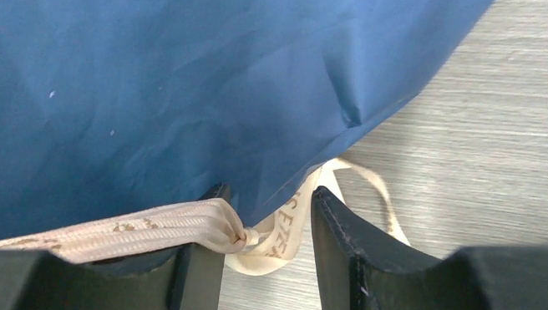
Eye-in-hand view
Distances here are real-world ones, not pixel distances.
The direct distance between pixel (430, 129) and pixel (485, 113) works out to 3.8 centimeters.
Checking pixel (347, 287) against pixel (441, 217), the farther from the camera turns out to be pixel (441, 217).
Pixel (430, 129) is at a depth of 25.7 centimeters.
